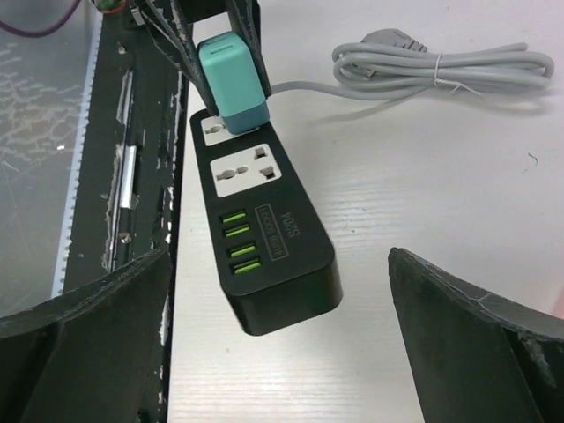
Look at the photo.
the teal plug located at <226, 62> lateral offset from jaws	Left by 3 centimeters.
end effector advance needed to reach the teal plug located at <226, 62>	10 centimeters.
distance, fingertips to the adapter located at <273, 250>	1 centimeter.
